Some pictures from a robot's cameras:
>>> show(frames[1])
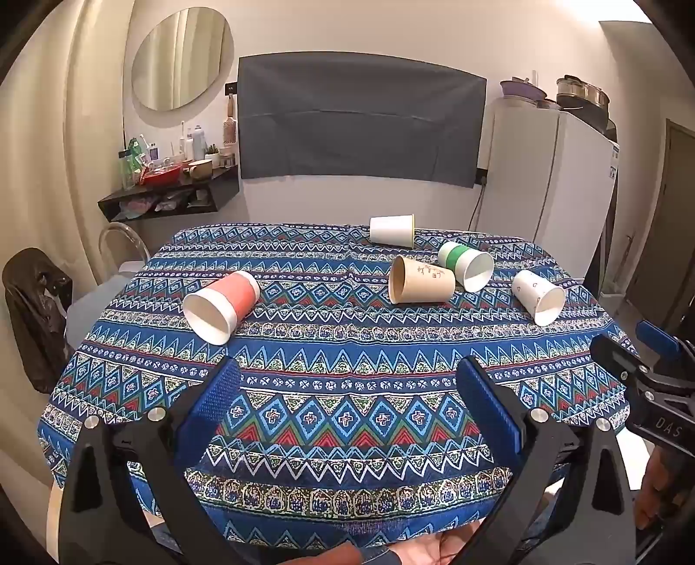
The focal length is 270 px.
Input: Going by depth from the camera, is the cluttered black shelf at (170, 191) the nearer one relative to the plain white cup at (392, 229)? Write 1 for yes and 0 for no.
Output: 0
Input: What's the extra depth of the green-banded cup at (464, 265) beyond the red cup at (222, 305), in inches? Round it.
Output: Approx. 5 in
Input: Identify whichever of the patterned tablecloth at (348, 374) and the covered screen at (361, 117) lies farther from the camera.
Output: The covered screen
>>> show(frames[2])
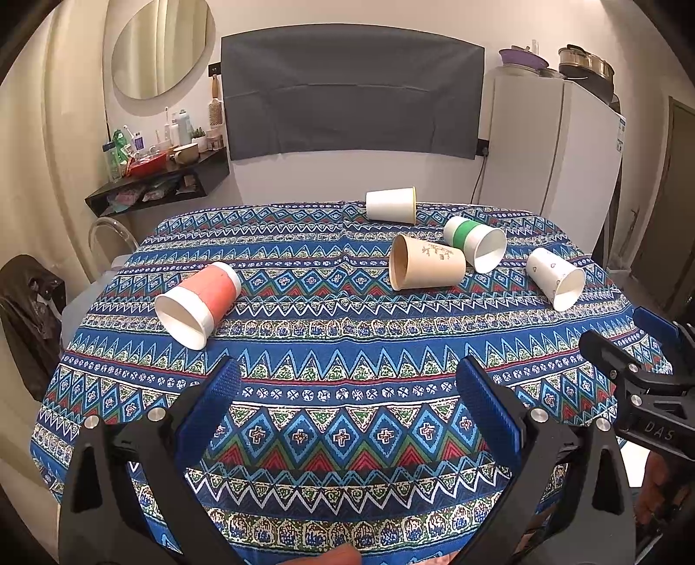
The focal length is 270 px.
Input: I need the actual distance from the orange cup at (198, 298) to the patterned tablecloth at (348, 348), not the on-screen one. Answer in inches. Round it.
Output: Approx. 6 in
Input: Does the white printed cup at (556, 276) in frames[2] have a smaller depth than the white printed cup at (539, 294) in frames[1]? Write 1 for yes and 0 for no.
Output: 1
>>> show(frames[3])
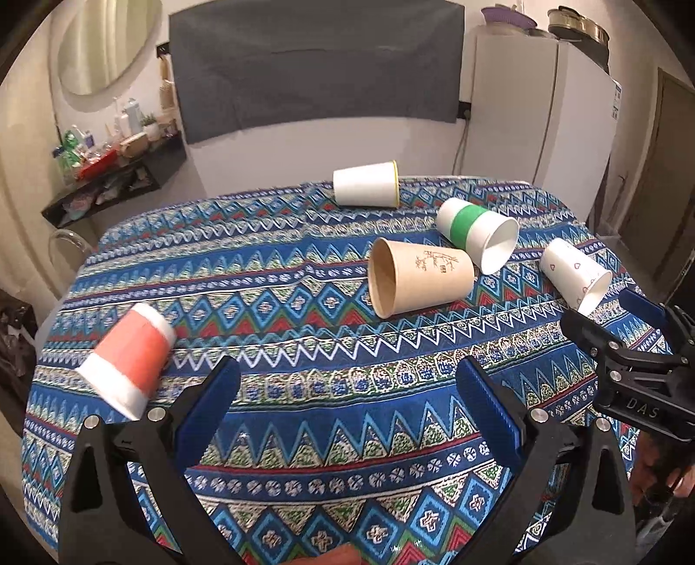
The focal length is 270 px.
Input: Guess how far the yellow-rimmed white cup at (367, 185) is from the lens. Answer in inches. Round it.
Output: Approx. 14 in
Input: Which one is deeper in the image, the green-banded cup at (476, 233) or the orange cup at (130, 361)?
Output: The green-banded cup
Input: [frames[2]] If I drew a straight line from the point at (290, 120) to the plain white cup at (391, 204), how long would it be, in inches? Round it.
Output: Approx. 32 in
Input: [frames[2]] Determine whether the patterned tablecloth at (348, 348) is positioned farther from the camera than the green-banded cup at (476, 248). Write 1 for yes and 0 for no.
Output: 0
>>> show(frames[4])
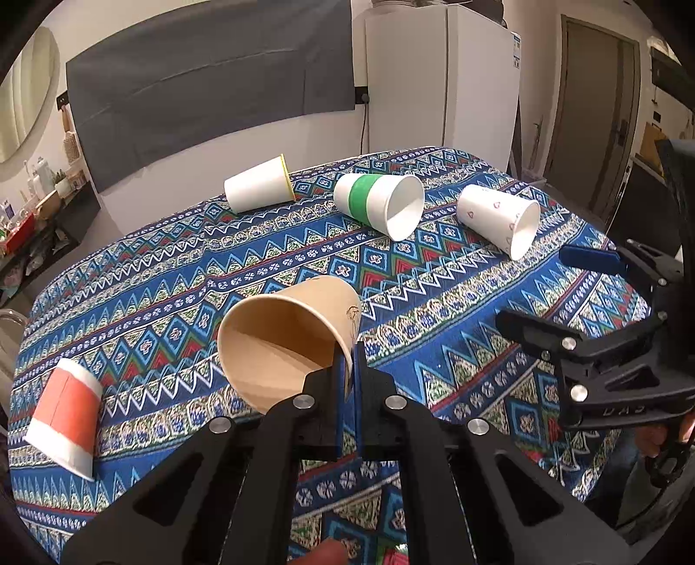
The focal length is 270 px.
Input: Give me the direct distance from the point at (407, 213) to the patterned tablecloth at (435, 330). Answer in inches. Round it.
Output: Approx. 6 in
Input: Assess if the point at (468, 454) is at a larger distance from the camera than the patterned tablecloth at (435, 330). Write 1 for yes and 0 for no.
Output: 0
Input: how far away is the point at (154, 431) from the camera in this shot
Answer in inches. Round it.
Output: Approx. 6 in
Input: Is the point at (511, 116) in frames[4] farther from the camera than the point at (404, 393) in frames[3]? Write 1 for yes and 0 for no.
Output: 1
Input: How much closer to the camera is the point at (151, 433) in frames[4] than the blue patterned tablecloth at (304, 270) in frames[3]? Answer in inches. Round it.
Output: 6 in
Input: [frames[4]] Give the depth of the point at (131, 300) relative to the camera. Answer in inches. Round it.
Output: Approx. 10 in
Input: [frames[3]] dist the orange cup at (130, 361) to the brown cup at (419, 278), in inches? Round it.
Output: Approx. 10 in
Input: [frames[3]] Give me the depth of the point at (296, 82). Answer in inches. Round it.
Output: Approx. 31 in
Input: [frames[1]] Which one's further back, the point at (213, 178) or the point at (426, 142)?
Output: The point at (426, 142)
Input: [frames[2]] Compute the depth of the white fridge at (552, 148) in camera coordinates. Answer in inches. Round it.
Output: Approx. 26 in
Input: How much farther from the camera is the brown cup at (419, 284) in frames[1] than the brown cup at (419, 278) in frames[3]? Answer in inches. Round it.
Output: 6 in
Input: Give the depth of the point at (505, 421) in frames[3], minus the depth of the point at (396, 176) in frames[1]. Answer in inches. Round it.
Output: -44 in
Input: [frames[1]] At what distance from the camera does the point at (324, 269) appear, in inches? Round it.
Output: Approx. 18 in
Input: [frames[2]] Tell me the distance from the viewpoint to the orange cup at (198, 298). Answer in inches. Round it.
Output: Approx. 9 in
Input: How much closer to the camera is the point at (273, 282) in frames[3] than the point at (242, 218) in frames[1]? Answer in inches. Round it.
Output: 38 in
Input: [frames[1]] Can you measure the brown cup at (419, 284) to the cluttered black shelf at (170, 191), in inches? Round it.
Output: Approx. 42 in
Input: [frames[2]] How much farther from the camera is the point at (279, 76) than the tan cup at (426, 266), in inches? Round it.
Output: Approx. 21 in
